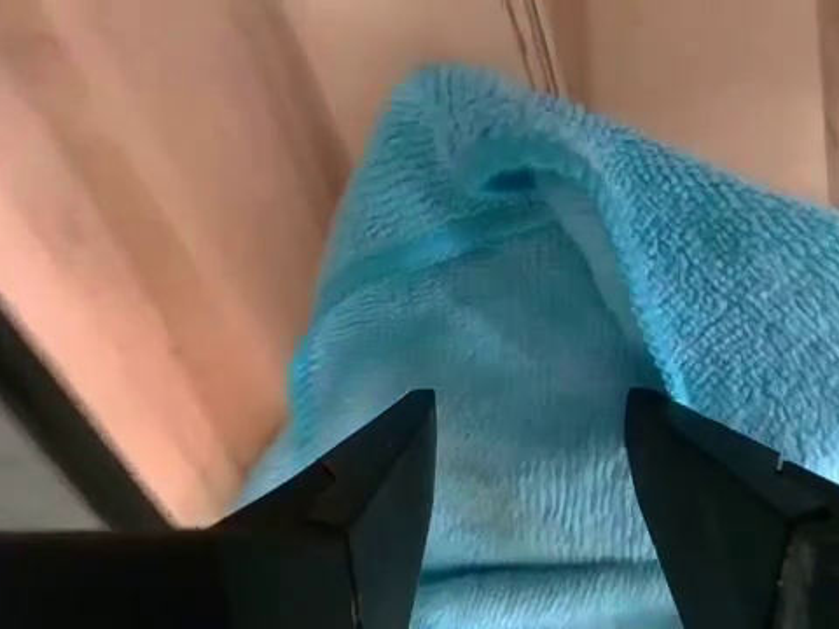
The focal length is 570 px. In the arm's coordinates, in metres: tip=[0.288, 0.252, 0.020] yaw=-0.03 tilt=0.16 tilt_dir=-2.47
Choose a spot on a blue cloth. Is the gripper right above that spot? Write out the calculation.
Blue cloth: at (651, 332)
Where the gripper would land: (542, 389)
Error right in the image: about 0.020 m
Error up in the image: about 0.015 m
Image right, in the arm's axes = (cos(yaw), sin(yaw)) = (cos(-0.03), sin(-0.03)) = (1.000, -0.030)
Image up, in the arm's axes = (-sin(yaw), cos(yaw)) = (0.030, 1.000)
Move = error right * image right + error up * image up = 0.020 * (1.000, -0.030) + 0.015 * (0.030, 1.000) = (0.020, 0.014) m
New position = tip + move = (0.288, 0.252) + (0.020, 0.014) = (0.308, 0.266) m
Distance to move = sqrt(0.020^2 + 0.014^2) = 0.024 m
Lined up (within 0.02 m)? 0.024 >= 0.02, so no
